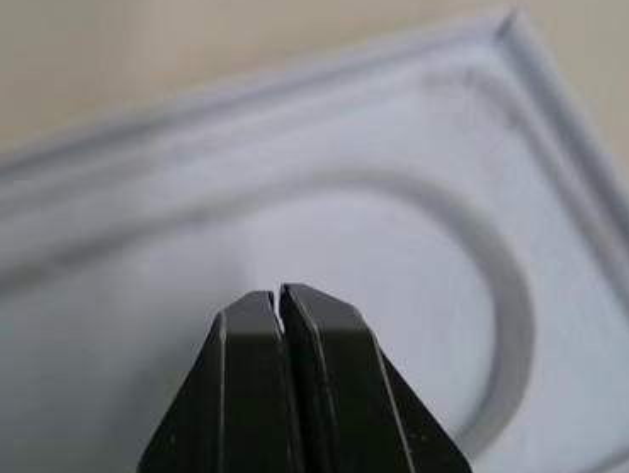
How far are the surface at x=524, y=351 and the surface at x=368, y=271 from each other (mm)? Roughly is fine. Tell me briefly.
Looks like 31 millimeters.

What distance separates the surface at x=368, y=271 from the camera (mm)? Roughly is fine. Answer in a sentence.
It's 123 millimeters away.

Distance of the surface at x=524, y=351 from the lens (mm)? Roughly is fine. Answer in a sentence.
It's about 124 millimeters away.

How much distance separates the camera from the surface at x=514, y=33 (mm)? Roughly is fine. Tell me briefly.
151 millimeters or so.

Could you estimate how far the surface at x=504, y=55 is from the camera (mm)? Roughly is fine. Tell me briefly.
151 millimeters from the camera.

Judging from the image, how far is the surface at x=504, y=55 from the surface at x=288, y=385 (mm)? Roughly is fine. Tell me briefly.
Around 106 millimeters.

How much farther off is the surface at x=488, y=443 than the surface at x=228, y=407 (mm)? Roughly is fine. Tell me briefly.
Around 49 millimeters deeper.

